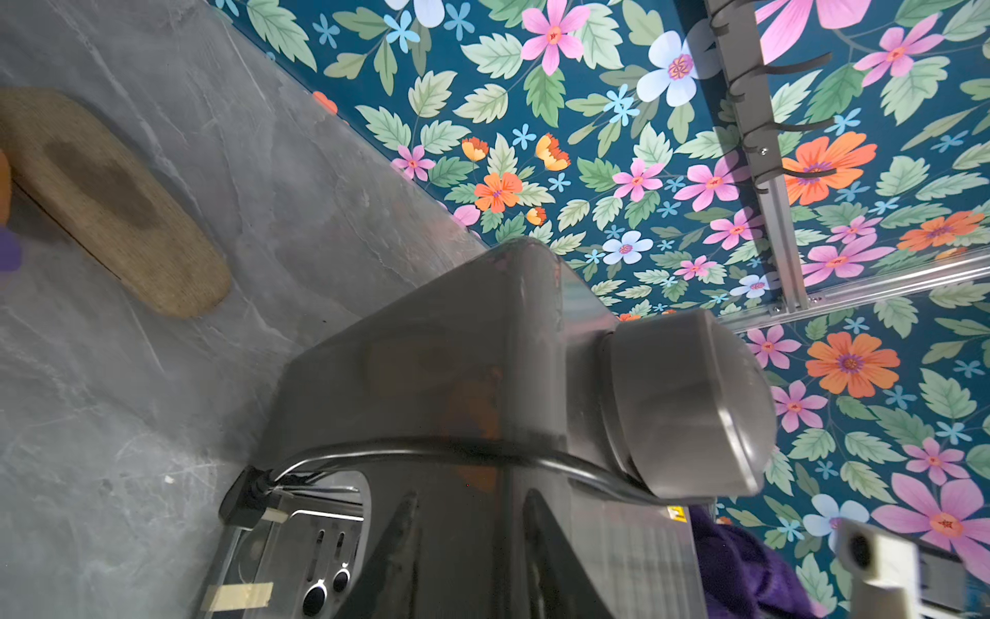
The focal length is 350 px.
How far is the purple cloth seen at <751, 581> from me, looking through this camera?
a) 223 mm
b) 974 mm
c) 466 mm
a) 223 mm
Is 590 mm more than the distance from the fingertips to the wooden block seen at <77, 170>?
a) Yes
b) No
a) Yes
Right or left: which way to slide the gripper toward the purple cloth seen at <751, 581>?
a) left
b) right
b) right
